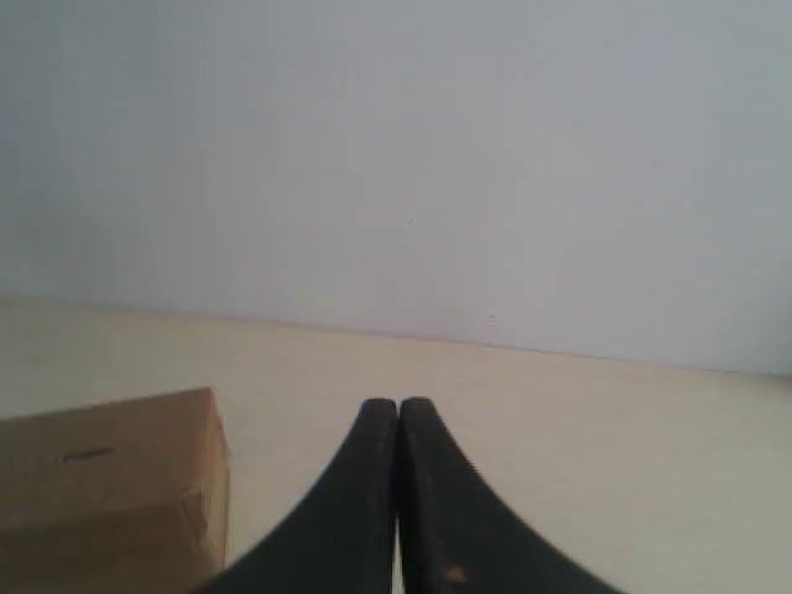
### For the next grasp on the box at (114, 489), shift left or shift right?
From what I can see, left.

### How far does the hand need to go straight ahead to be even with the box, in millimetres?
Something like 235 mm.

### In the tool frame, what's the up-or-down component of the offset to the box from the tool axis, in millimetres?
Approximately 205 mm down.

